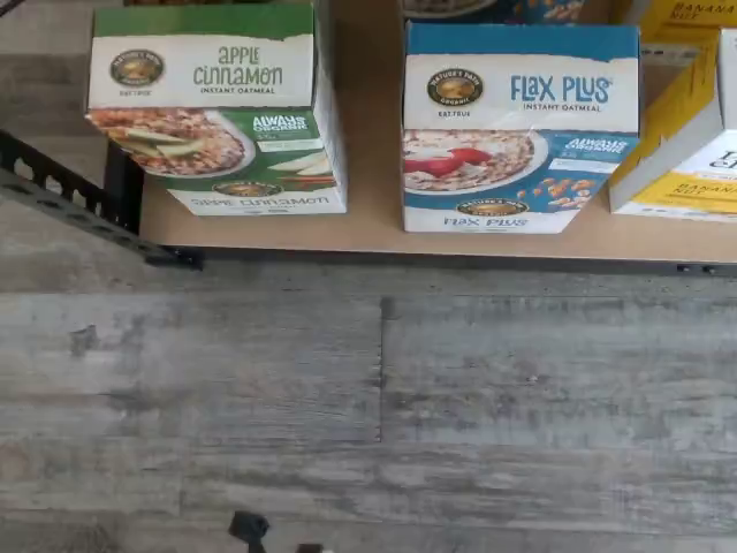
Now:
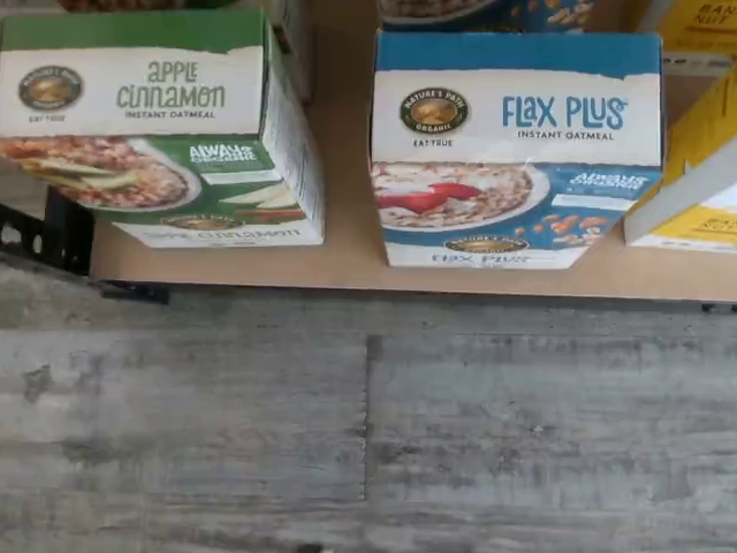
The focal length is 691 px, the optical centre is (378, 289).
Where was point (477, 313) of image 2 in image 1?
[479, 277]
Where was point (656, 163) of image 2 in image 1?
[635, 129]
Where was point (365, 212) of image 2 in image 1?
[383, 185]
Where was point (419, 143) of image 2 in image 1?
[443, 114]
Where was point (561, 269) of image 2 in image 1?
[554, 233]
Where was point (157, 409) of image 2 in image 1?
[193, 363]
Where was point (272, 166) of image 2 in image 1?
[318, 135]
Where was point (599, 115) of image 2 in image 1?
[589, 91]
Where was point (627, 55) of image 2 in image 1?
[611, 43]
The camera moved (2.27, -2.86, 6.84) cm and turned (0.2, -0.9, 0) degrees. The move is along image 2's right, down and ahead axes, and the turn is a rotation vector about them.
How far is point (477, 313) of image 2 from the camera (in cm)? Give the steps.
Same point in image 1: (479, 277)
Lens distortion: small
Corrected for the turn = (479, 277) rotated by (-0.2, 0.9, 0) degrees = (490, 279)
Shift in y = 279 − 313 = -34 px
Pixels from centre = 279 − 289 = -10 px
Depth = (focal length × move down − pixels from centre × move ahead) ÷ shift = (691 × (-2.86) − (-10) × 6.84) ÷ (-34) = (-1976.26 − (-68.4)) ÷ (-34) = -1907.86 ÷ (-34) = 56.1 cm
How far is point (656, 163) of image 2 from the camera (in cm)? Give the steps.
Same point in image 1: (635, 129)
Lens distortion: small
Corrected for the turn = (635, 129) rotated by (-0.2, 0.9, 0) degrees = (647, 131)
Shift in y = 131 − 163 = -32 px
Pixels from centre = 131 − 289 = -158 px
Depth = (focal length × move down − pixels from centre × move ahead) ÷ shift = (691 × (-2.86) − (-158) × 6.84) ÷ (-32) = (-1976.26 − (-1080.72)) ÷ (-32) = -895.54 ÷ (-32) = 28.0 cm
